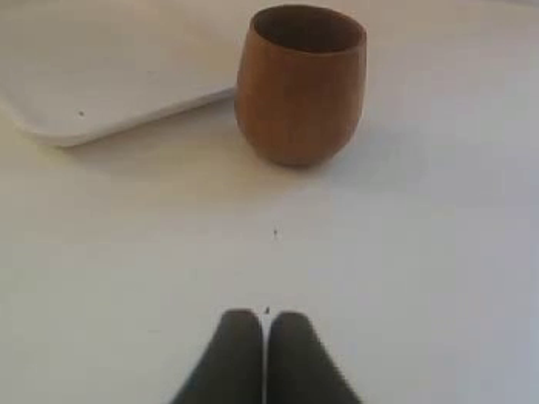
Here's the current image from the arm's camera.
Q: Give me the depth of the white tray. (Unit: inches) Roughly is fine.
A: 21 inches
Q: Any idea how wide the wooden cup is, in inches? Roughly is fine.
A: 3 inches
Q: Any idea how far the white tray near x=79, y=50 is from the wooden cup near x=301, y=73, in inches? Roughly is fine.
A: 8 inches
